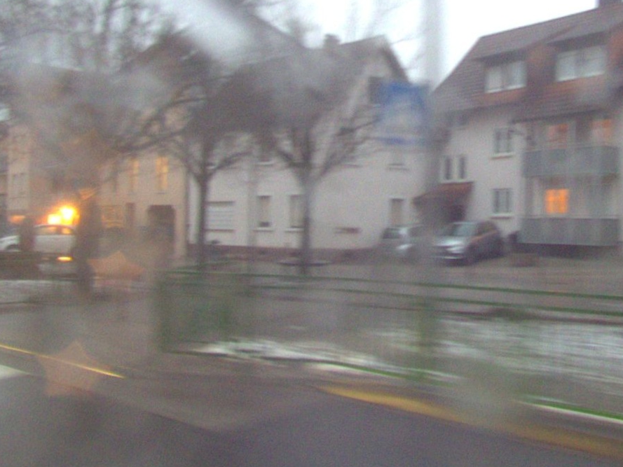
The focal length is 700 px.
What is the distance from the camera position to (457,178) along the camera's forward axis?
33488mm

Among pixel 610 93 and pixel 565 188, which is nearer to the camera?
pixel 610 93

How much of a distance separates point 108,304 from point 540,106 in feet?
69.1

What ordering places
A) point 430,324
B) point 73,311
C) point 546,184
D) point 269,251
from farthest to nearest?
point 269,251
point 546,184
point 73,311
point 430,324

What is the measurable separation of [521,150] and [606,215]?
5011 millimetres

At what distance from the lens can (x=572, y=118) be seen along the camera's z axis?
88.7 feet

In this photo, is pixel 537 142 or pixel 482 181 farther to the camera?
pixel 482 181

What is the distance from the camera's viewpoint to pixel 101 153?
13.6 meters

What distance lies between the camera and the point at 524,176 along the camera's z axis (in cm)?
2893

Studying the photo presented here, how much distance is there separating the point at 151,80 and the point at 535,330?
935 cm

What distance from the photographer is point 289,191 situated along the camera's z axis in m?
31.1

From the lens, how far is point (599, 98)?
85.2ft

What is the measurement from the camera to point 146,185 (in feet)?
128

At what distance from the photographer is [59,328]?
10.2 meters

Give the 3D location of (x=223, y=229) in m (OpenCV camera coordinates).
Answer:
(-4.16, -0.23, 34.59)

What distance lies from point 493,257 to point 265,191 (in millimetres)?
10666

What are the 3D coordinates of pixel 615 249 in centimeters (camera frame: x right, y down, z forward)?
(1202, 62, 2669)

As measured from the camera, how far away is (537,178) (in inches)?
1164

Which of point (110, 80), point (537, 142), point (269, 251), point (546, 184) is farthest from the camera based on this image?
point (269, 251)

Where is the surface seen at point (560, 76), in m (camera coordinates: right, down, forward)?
(10.63, -6.48, 28.87)

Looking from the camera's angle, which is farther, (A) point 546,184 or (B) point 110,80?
(A) point 546,184

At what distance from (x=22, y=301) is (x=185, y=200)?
2336 centimetres

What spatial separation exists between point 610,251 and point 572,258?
1.47 m
